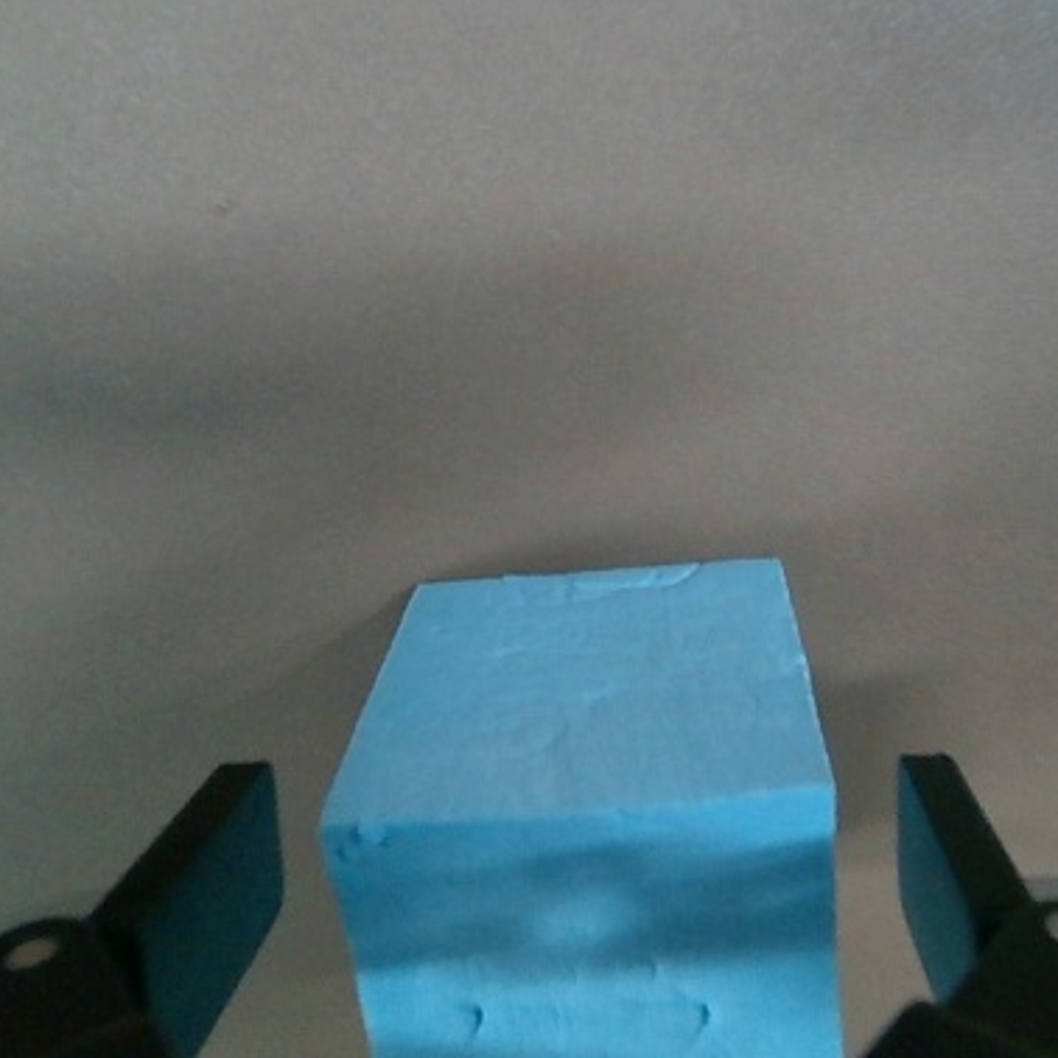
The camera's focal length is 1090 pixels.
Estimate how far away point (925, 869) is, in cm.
13.4
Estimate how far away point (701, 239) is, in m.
0.163
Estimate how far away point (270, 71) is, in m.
0.155
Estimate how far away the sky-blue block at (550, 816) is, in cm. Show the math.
True size ~ 5.8 cm
Opposite edges: (322, 824), (831, 807)
Size in the image = sqrt((831 - 322)**2 + (824 - 807)**2) = 509 px
Distance from the camera = focal length * true size / size in the image = 1090 * 5.8 / 509 = 12.4 cm
